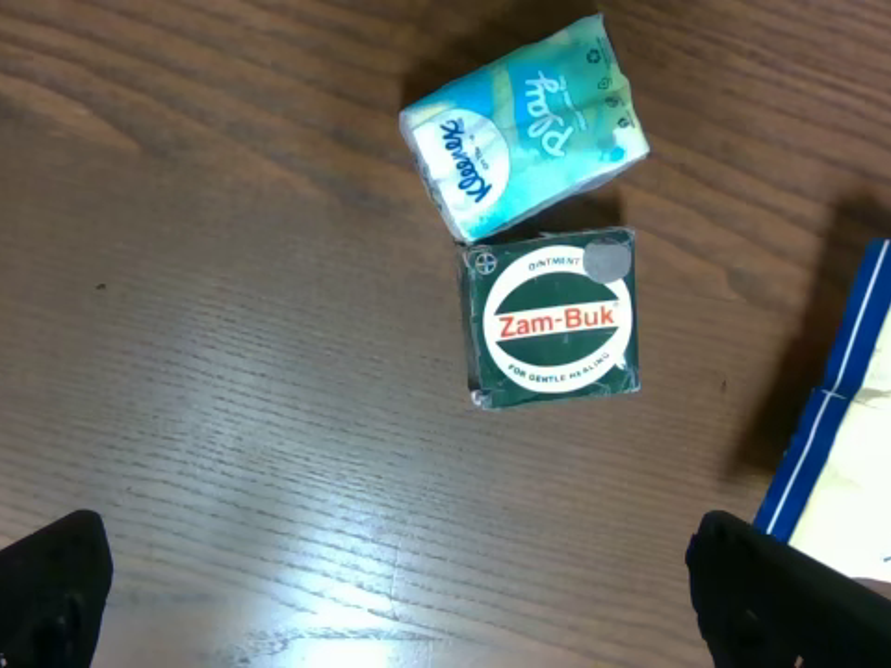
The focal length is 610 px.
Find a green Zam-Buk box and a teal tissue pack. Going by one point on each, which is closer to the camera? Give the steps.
Green Zam-Buk box: at (548, 305), depth ≈ 22.3 cm
Teal tissue pack: at (524, 132), depth ≈ 20.2 cm
Comparison: 20.2 < 22.3
Closer to the camera: teal tissue pack
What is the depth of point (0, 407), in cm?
24.7
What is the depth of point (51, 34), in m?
0.22
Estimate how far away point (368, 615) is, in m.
0.27
